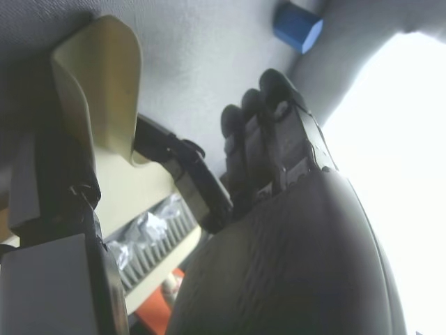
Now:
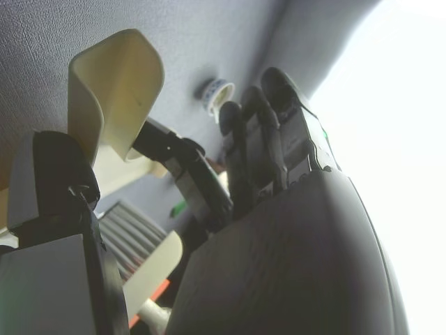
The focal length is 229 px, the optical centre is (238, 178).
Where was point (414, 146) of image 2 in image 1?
[419, 159]
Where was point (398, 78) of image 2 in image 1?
[401, 103]
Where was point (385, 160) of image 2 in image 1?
[395, 172]
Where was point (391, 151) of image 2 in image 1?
[400, 164]
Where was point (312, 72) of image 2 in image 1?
[327, 100]
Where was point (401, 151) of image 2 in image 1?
[409, 163]
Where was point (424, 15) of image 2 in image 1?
[417, 54]
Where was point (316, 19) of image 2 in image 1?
[329, 59]
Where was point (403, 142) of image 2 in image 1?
[409, 156]
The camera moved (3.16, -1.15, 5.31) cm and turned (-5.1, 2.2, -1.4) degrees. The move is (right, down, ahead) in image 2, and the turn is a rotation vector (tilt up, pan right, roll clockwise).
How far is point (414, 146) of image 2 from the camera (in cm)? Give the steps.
Match in image 1: (419, 159)
Lens distortion: small
Corrected for the turn = (419, 159) rotated by (5.1, -2.2, 1.4) degrees = (408, 143)
Parallax in x = 408 - 414 = -6 px, too small to triangulate
Depth ≈ 30.8 cm
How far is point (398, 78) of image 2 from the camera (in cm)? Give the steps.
Match in image 1: (401, 103)
Lens distortion: small
Corrected for the turn = (401, 103) rotated by (5.1, -2.2, 1.4) degrees = (395, 86)
Parallax in y = 86 - 78 = 8 px, too small to triangulate
Depth ≈ 26.4 cm
